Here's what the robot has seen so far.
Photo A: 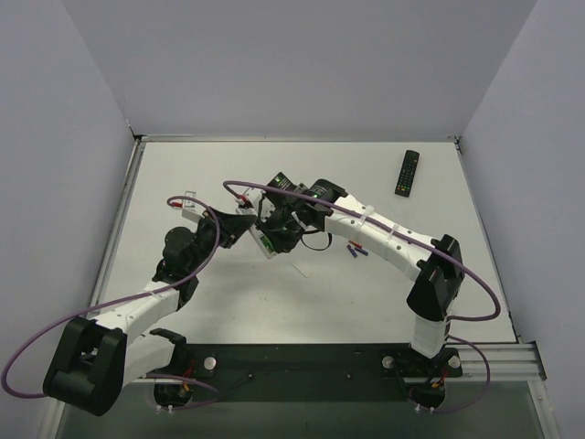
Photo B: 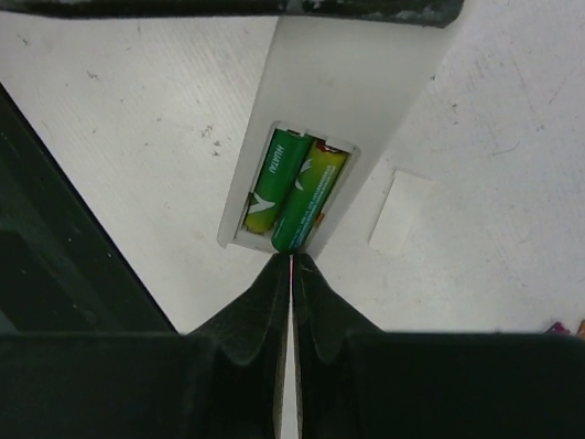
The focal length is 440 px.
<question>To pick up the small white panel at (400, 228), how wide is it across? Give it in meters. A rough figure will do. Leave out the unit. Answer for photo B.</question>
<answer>0.03</answer>
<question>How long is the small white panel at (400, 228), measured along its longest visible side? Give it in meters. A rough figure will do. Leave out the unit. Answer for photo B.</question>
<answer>0.06</answer>
